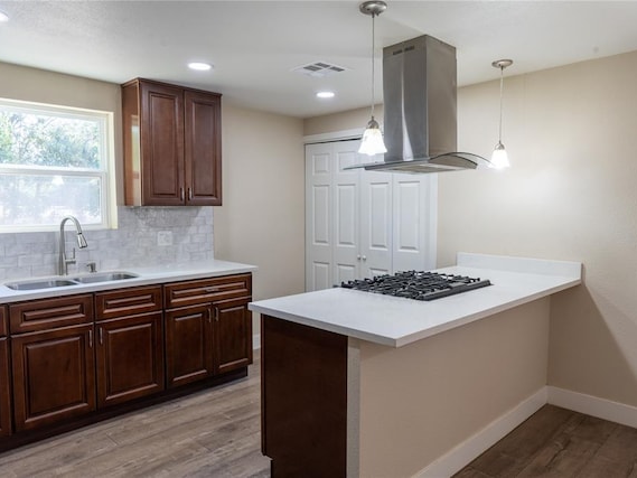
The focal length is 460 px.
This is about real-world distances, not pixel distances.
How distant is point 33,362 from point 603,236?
11.6 ft

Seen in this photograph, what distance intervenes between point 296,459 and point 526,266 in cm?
207

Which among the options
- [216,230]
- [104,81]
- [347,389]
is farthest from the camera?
[216,230]

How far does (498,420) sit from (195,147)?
112 inches

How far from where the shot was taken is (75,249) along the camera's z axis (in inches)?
129

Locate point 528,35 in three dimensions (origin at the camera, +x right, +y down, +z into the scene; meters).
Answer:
(1.14, -1.10, 2.50)

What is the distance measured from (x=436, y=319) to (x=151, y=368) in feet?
6.93

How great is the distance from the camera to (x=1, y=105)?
3056 millimetres

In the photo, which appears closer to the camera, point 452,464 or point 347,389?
point 347,389

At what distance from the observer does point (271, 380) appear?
7.55 feet

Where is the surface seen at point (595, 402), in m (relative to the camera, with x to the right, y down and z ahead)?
(1.83, 1.08, 3.06)

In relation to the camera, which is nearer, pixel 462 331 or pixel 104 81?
pixel 462 331

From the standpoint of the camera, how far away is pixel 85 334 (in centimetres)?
286

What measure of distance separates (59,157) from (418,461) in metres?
3.05

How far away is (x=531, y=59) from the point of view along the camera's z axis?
2.92 m

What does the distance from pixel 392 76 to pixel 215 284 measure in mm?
1939

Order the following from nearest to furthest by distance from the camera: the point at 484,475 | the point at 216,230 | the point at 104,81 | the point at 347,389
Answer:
the point at 347,389
the point at 484,475
the point at 104,81
the point at 216,230

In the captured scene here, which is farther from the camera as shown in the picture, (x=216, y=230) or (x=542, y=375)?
(x=216, y=230)

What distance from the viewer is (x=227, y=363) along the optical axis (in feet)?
11.8

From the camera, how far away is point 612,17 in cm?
227

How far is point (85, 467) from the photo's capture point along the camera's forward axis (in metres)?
2.46

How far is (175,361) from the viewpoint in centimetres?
329

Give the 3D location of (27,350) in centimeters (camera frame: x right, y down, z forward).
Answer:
(-166, 64, 265)
